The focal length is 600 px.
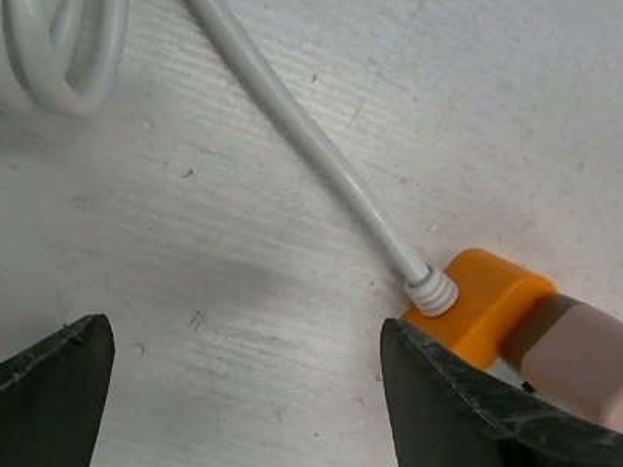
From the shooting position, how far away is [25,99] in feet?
0.418

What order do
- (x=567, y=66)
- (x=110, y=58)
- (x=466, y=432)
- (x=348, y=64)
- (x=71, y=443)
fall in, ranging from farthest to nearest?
1. (x=567, y=66)
2. (x=348, y=64)
3. (x=110, y=58)
4. (x=71, y=443)
5. (x=466, y=432)

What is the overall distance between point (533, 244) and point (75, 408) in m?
0.160

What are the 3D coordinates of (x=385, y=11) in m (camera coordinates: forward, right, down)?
(0.181, 0.021, -0.065)

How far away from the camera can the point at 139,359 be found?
0.590 ft

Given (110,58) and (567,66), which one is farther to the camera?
(567,66)

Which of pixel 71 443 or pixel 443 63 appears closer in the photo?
pixel 71 443

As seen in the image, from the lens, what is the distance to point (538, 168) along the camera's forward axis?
207 mm

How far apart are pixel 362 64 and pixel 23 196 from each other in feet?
0.343

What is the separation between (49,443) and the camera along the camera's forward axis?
106mm

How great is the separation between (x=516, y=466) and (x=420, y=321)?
12.6cm

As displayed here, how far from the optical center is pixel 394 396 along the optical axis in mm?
134

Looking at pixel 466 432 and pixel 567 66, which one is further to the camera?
pixel 567 66

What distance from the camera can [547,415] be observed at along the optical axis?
0.087 metres

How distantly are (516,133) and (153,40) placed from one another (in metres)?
0.118

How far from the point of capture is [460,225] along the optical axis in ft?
0.666

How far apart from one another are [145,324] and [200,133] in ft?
0.195

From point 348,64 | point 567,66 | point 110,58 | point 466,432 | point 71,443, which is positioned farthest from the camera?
point 567,66

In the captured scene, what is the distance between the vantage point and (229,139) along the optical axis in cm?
17.5

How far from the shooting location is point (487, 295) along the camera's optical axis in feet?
0.602

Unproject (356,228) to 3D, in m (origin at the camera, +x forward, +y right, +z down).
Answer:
(0.192, 0.014, -0.001)

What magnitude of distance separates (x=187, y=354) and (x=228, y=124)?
7.2 cm

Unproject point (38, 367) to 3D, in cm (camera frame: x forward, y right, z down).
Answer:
(10.3, -4.9, 2.4)
